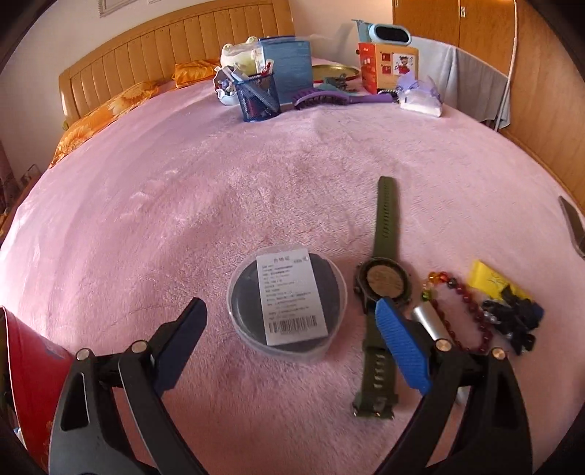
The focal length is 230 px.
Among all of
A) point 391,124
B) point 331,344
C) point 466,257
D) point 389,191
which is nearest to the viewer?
point 331,344

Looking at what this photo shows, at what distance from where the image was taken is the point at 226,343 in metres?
0.129

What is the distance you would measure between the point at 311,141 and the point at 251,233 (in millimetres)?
184

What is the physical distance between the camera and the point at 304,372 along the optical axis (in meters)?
0.118

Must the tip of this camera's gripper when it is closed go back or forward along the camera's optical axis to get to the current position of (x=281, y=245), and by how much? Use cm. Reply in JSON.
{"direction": "forward", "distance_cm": 3.9}

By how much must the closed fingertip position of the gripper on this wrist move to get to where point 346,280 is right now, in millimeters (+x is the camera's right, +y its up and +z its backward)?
(42, 4, -31)

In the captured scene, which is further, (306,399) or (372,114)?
(372,114)

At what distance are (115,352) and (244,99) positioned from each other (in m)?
0.467

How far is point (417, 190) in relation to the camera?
22.5 cm

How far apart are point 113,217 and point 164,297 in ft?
0.541

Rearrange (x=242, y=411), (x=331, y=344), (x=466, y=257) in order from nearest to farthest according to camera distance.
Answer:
(x=242, y=411) < (x=331, y=344) < (x=466, y=257)

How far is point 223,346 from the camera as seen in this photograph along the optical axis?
12.8cm

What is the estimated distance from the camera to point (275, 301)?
0.131 m

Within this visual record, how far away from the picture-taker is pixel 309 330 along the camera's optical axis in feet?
0.394

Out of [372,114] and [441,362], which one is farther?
[372,114]

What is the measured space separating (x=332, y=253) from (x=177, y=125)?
462 mm

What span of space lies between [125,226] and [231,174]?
0.142 meters

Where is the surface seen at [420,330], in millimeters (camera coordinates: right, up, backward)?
(56, -39, -78)

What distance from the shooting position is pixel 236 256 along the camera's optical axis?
17.5 centimetres

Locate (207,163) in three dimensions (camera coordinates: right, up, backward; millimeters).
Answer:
(-114, 103, -280)

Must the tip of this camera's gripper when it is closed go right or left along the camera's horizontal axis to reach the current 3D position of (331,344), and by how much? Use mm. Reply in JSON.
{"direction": "right", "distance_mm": 26}

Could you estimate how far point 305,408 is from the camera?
0.333 ft

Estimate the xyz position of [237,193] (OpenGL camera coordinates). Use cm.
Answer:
(-5.6, 4.9, -22.8)

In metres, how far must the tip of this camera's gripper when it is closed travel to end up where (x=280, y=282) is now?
0.012

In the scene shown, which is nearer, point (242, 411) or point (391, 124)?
point (242, 411)

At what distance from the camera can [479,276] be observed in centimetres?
14.1

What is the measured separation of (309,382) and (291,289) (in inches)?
2.31
